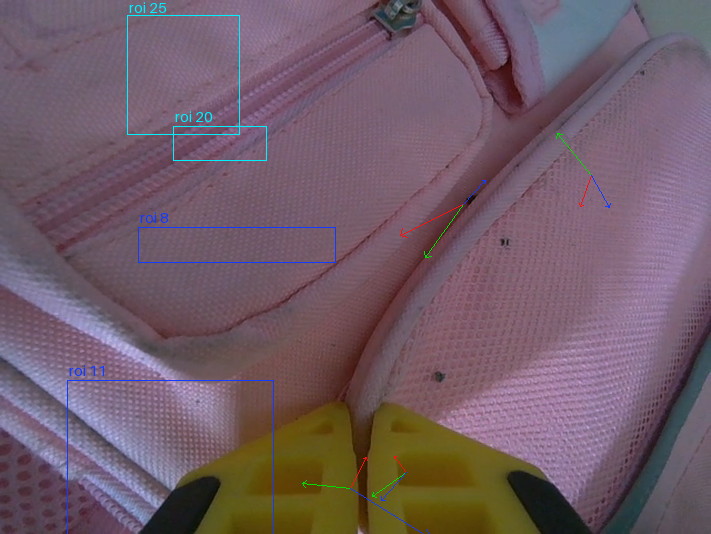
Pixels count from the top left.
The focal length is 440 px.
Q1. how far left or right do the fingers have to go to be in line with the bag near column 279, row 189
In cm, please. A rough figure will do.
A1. The left/right displacement of the bag near column 279, row 189 relative to the tool tip is 2 centimetres to the left.

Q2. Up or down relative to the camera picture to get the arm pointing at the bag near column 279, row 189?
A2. In the gripper's camera frame, the direction toward the bag near column 279, row 189 is up.

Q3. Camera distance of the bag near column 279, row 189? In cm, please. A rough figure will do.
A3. The scene depth at the bag near column 279, row 189 is 9 centimetres.

